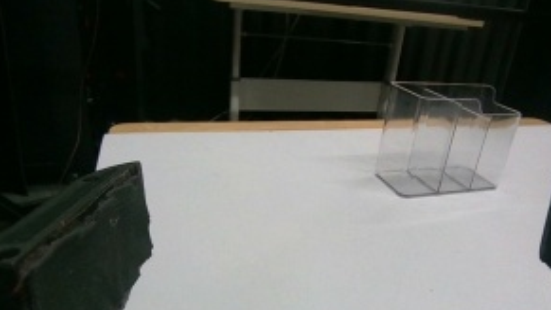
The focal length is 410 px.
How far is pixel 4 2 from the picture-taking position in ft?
4.19

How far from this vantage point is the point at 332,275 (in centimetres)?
28.3

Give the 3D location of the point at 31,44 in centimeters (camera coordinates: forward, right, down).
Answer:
(133.7, -75.3, -34.2)

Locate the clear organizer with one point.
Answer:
(445, 138)

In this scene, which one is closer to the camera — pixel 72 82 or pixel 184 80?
pixel 72 82

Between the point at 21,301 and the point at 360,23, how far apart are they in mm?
2237

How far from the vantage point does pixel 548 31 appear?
55.78 inches

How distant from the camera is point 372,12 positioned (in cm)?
134.3

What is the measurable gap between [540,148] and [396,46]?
1377mm

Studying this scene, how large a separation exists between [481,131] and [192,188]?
0.28 m

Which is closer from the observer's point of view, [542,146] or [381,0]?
[542,146]

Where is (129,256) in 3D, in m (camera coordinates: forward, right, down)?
(0.083, -0.029, 0.020)

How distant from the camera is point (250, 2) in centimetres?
137.2

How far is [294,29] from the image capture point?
207.8cm

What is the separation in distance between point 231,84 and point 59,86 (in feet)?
2.22

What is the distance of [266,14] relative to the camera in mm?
2034

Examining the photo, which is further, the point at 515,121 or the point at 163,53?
the point at 163,53

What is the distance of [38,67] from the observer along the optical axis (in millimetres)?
1365
